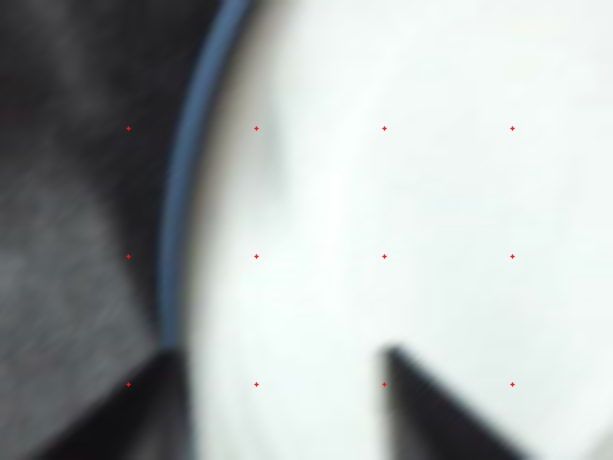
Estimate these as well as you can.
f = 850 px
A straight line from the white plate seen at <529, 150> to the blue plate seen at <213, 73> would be 7.6 cm long.
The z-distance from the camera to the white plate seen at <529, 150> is 18.4 cm.
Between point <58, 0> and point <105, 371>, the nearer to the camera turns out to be point <58, 0>.
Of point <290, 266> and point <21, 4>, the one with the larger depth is point <290, 266>.
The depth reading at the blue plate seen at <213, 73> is 14.3 cm.
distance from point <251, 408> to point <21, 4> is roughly 8.1 cm
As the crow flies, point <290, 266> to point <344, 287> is 1.5 cm.
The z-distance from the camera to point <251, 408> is 15.7 cm.
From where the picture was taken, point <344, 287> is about 16.7 cm away.
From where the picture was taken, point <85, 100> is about 14.5 cm away.
